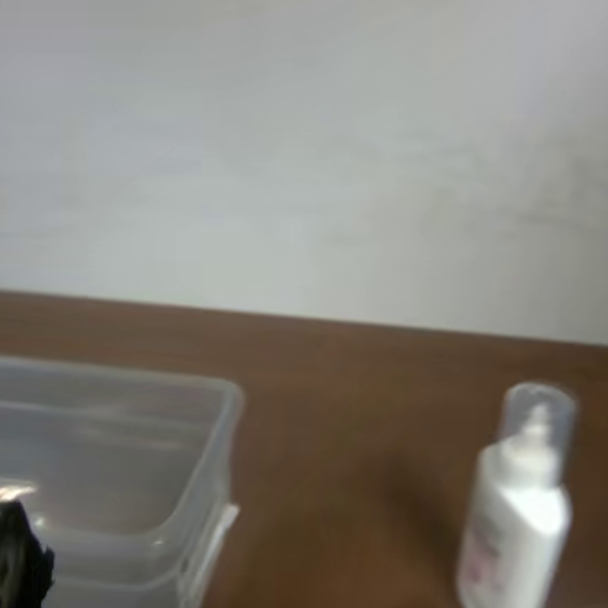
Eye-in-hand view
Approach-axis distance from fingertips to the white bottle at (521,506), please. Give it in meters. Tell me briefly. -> 0.133m or so.
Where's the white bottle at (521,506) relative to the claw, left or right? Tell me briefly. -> My answer: right.
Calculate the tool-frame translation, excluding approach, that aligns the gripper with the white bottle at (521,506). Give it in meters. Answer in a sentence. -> The gripper should go 0.095m right and 0.116m down.
